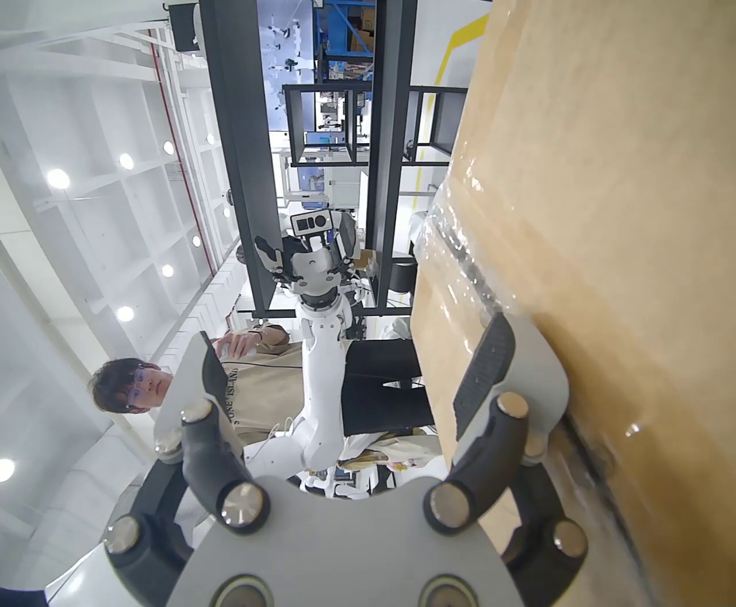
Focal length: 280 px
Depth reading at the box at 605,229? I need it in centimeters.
6.9cm
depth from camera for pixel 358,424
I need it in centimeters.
84.9cm
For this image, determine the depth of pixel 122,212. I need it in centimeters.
381.0cm
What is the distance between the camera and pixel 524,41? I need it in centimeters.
9.0cm
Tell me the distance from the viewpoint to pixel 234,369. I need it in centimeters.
93.0cm
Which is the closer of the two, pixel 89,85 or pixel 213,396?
pixel 213,396
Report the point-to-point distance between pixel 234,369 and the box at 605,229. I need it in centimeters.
102.7cm
